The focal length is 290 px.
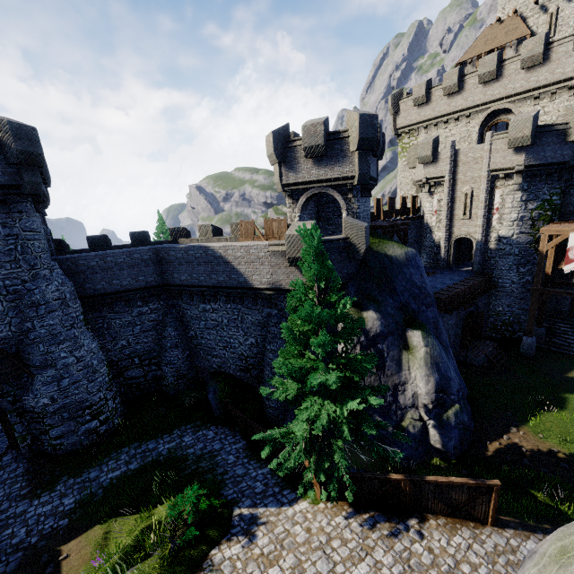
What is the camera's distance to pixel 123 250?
60.3 ft

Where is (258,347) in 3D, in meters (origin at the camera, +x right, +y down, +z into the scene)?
(-1.84, 3.95, 18.70)

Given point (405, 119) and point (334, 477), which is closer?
point (334, 477)

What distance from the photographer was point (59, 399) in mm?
15852

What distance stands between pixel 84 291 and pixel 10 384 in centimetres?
596

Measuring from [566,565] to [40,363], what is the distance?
20733 millimetres

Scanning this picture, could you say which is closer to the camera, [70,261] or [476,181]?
[70,261]

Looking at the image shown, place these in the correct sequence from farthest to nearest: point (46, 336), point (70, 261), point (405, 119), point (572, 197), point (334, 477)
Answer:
point (405, 119), point (572, 197), point (70, 261), point (46, 336), point (334, 477)

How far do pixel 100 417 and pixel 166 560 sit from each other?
38.4 feet

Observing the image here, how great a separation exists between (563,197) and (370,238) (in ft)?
58.7

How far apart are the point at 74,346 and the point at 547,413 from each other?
1074 inches

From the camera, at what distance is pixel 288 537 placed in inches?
375

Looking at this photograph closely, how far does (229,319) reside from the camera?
19.0 meters

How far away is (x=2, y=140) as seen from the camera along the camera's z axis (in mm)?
13172

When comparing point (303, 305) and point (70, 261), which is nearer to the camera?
point (303, 305)

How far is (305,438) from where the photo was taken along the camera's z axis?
10492mm

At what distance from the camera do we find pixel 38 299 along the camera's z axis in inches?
596

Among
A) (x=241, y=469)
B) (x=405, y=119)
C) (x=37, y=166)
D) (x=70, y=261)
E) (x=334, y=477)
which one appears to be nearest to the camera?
(x=334, y=477)

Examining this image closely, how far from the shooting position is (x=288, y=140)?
1800 centimetres

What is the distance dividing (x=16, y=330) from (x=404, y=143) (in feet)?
122

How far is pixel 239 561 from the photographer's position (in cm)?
873

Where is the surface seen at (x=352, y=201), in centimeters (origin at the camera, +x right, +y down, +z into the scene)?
(407, -536, 1797)

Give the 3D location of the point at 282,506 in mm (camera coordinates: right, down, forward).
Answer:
(-152, 8285, 10844)
